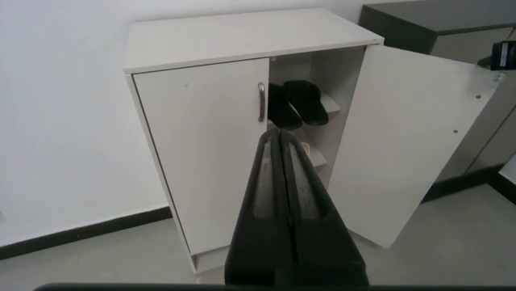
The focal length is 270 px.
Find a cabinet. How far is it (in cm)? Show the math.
Pixel: (242, 36)
Opposite edges: (150, 149), (483, 106)
Apparent size = sqrt((483 - 150)^2 + (149 - 106)^2) = 336 px
True size: about 63.9 cm
Depth = focal length * true size / apparent size = 270 * 63.9 / 336 = 51.3 cm
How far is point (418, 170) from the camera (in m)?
0.644
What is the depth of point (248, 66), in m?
0.454
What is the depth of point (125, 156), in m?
0.802
